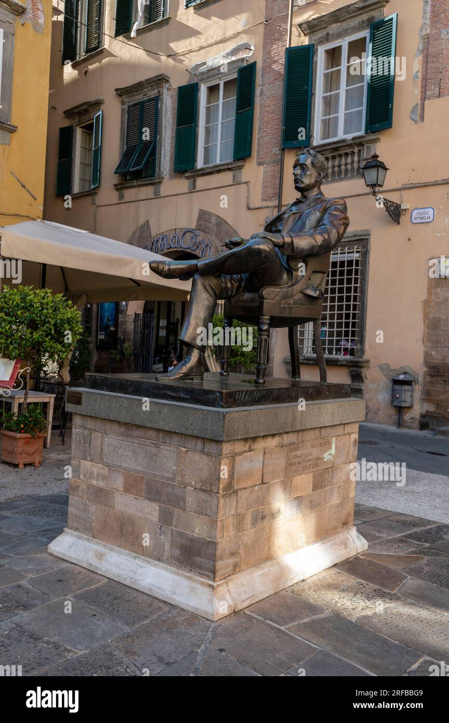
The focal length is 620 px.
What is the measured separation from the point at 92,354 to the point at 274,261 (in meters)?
14.0

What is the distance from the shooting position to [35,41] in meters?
12.2

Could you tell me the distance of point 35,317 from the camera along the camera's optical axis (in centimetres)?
609

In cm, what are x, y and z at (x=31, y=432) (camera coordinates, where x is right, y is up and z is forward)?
(-189, -70, 607)

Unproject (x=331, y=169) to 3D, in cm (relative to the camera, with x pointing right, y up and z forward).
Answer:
(194, 347, 1116)

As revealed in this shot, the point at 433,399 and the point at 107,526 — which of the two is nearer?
the point at 107,526

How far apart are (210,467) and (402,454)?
5390 millimetres

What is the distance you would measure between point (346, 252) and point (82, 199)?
8.79 m

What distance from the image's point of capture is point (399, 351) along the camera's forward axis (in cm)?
1017

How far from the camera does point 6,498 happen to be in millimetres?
4922

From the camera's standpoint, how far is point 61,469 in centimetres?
611

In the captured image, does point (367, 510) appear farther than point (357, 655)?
Yes

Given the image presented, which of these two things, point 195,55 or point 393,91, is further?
point 195,55

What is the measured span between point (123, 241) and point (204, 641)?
13737 millimetres

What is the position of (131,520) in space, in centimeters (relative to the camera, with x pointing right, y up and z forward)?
(-51, -87, 337)

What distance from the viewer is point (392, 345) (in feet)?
33.7

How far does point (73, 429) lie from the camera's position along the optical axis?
3.74 metres

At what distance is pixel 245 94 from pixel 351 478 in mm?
10629

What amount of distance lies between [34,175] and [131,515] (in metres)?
10.7

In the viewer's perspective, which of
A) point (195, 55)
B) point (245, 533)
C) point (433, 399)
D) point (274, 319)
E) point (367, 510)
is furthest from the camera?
point (195, 55)

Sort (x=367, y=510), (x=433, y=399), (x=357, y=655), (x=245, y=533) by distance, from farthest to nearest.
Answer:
(x=433, y=399) → (x=367, y=510) → (x=245, y=533) → (x=357, y=655)

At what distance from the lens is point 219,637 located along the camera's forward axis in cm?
267

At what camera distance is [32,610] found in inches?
111
